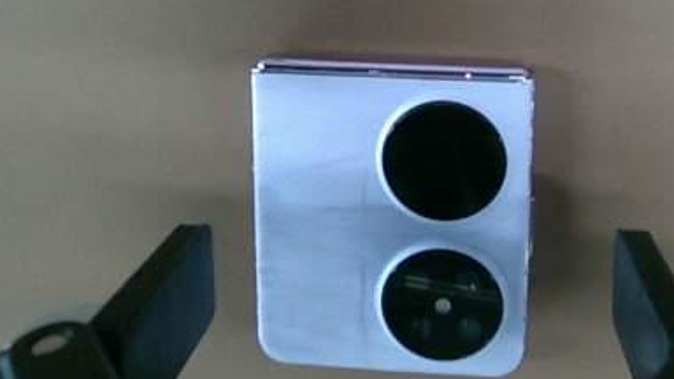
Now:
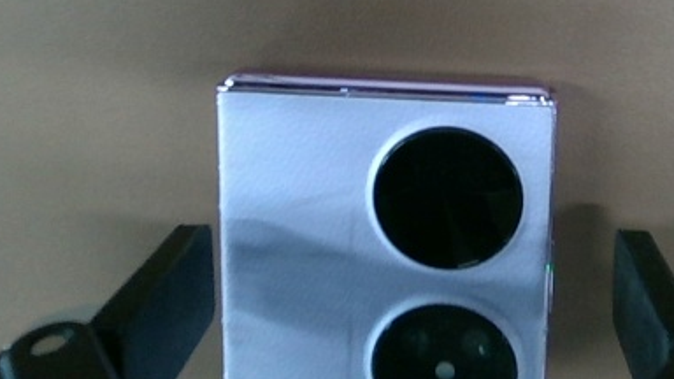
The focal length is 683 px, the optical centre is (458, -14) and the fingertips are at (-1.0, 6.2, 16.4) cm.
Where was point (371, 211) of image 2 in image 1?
[380, 172]
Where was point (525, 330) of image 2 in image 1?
[509, 271]
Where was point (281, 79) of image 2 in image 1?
[303, 63]
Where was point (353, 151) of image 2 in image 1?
[365, 122]
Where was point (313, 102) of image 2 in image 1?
[331, 81]
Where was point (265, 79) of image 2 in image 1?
[291, 63]
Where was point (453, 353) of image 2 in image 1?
[449, 290]
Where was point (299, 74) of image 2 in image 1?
[317, 58]
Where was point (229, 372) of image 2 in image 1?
[261, 309]
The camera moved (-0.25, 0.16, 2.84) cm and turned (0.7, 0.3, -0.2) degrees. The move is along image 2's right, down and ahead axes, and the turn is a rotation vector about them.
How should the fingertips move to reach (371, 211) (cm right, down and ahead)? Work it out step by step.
Match in image 1: (380, 172)
Lens distortion: small
With the camera's turn undone = (380, 172) rotated by (-0.7, -0.3, 0.2) degrees = (375, 181)
Disparity in y = 181 - 211 = -30 px
Pixels from centre = 181 - (-14) = 195 px
Depth = (focal length · move down - pixels from centre · move ahead) / disparity = (683 · 0.16 - 195 · 2.84) / (-30) = (109.28 - 553.8) / (-30) = -444.52 / (-30) = 14.8 cm
Right of the camera = (x - centre x) · depth / focal length = (371 - 458) · 14.8 / 683 = -1.9 cm
Down from the camera = (y - centre y) · depth / focal length = (211 - (-14)) · 14.8 / 683 = 4.9 cm
Offset = (right, down, depth) - fingertips = (-1.9, 4.9, 14.8) - (-1.0, 6.2, 16.4) = (-0.9, -1.3, -1.6) cm
Between the fingers? maybe
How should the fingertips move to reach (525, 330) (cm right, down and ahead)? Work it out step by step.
Match in image 1: (509, 271)
Lens distortion: small
With the camera's turn undone = (509, 271) rotated by (-0.7, -0.3, 0.2) degrees = (505, 281)
Disparity in y = 281 - 330 = -49 px
Pixels from centre = 281 - (-14) = 295 px
Depth = (focal length · move down - pixels from centre · move ahead) / disparity = (683 · 0.16 - 295 · 2.84) / (-49) = (109.28 - 837.8) / (-49) = -728.52 / (-49) = 14.9 cm
Right of the camera = (x - centre x) · depth / focal length = (525 - 458) · 14.9 / 683 = 1.5 cm
Down from the camera = (y - centre y) · depth / focal length = (330 - (-14)) · 14.9 / 683 = 7.5 cm
Offset = (right, down, depth) - fingertips = (1.5, 7.5, 14.9) - (-1.0, 6.2, 16.4) = (2.5, 1.3, -1.5) cm
Between the fingers? maybe
